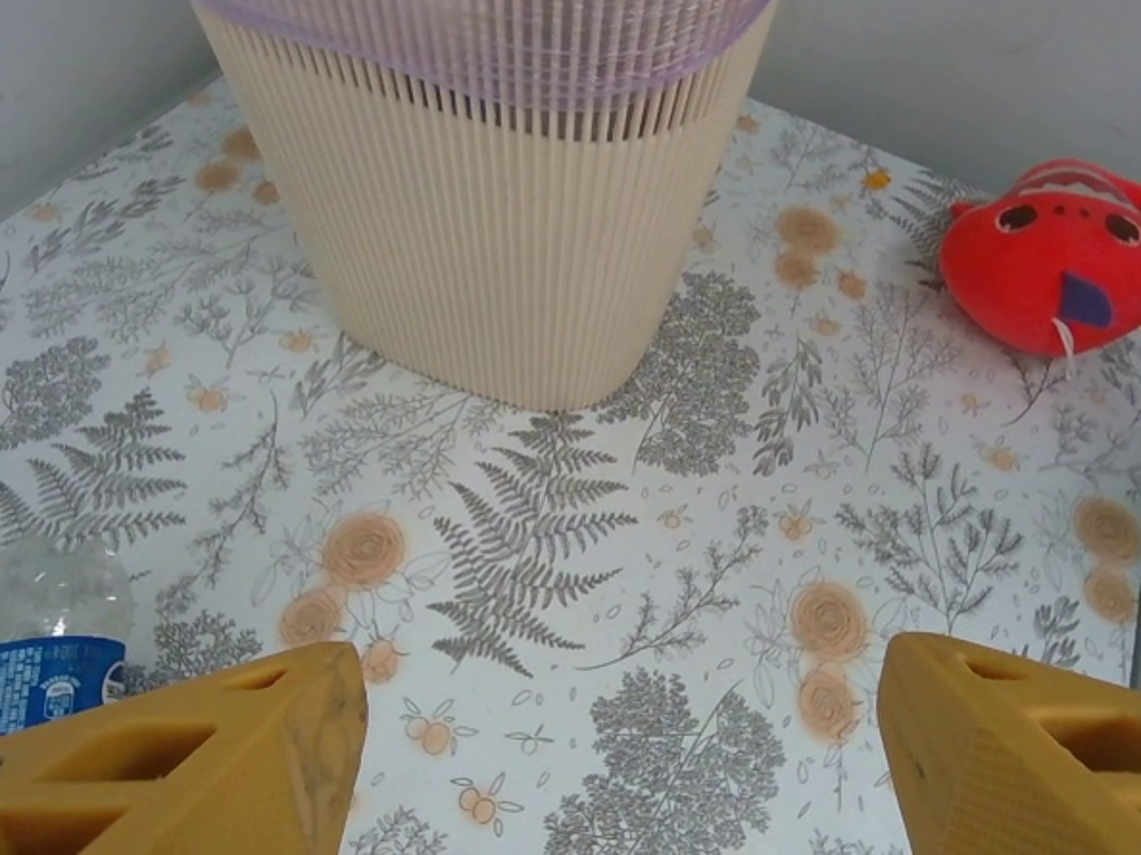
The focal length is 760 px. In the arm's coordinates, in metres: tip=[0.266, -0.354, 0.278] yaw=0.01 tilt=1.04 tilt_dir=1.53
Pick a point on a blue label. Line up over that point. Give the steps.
Blue label: at (52, 677)
Going straight down, the gripper lands at: (567, 835)
Offset right in the picture ~ -0.200 m
Offset up in the picture ~ 0.047 m
Picture right, in the arm's axes = (cos(yaw), sin(yaw)) = (cos(0.01), sin(0.01)) = (1.000, 0.010)
Picture up, in the arm's axes = (-sin(yaw), cos(yaw)) = (-0.010, 1.000)
Move = offset right * picture right + offset up * picture up = -0.200 * (1.000, 0.010) + 0.047 * (-0.010, 1.000) = (-0.200, 0.045) m
Target = tip + move = (0.266, -0.354) + (-0.200, 0.045) = (0.066, -0.309) m
Distance to move = sqrt((-0.200)**2 + 0.045**2) = 0.205 m
Lined up before the move (within 0.02 m)? 0.205 >= 0.02, so no
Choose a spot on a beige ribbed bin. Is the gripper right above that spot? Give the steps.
Beige ribbed bin: at (496, 248)
Going straight down, the gripper lands at: (567, 835)
Offset right in the picture ~ -0.039 m
Offset up in the picture ~ 0.204 m
Picture right, in the arm's axes = (cos(yaw), sin(yaw)) = (cos(0.01), sin(0.01)) = (1.000, 0.010)
Picture up, in the arm's axes = (-sin(yaw), cos(yaw)) = (-0.010, 1.000)
Move = offset right * picture right + offset up * picture up = -0.039 * (1.000, 0.010) + 0.204 * (-0.010, 1.000) = (-0.041, 0.204) m
Target = tip + move = (0.266, -0.354) + (-0.041, 0.204) = (0.225, -0.150) m
Distance to move = sqrt((-0.041)**2 + 0.204**2) = 0.208 m
Lined up (within 0.02 m)? 0.208 >= 0.02, so no
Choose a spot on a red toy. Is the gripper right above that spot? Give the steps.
Red toy: at (1061, 264)
Going straight down, the gripper lands at: (567, 835)
Offset right in the picture ~ 0.270 m
Offset up in the picture ~ 0.274 m
Picture right, in the arm's axes = (cos(yaw), sin(yaw)) = (cos(0.01), sin(0.01)) = (1.000, 0.010)
Picture up, in the arm's axes = (-sin(yaw), cos(yaw)) = (-0.010, 1.000)
Move = offset right * picture right + offset up * picture up = 0.270 * (1.000, 0.010) + 0.274 * (-0.010, 1.000) = (0.267, 0.277) m
Target = tip + move = (0.266, -0.354) + (0.267, 0.277) = (0.533, -0.077) m
Distance to move = sqrt(0.267**2 + 0.277**2) = 0.385 m
Lined up (within 0.02 m)? 0.385 >= 0.02, so no
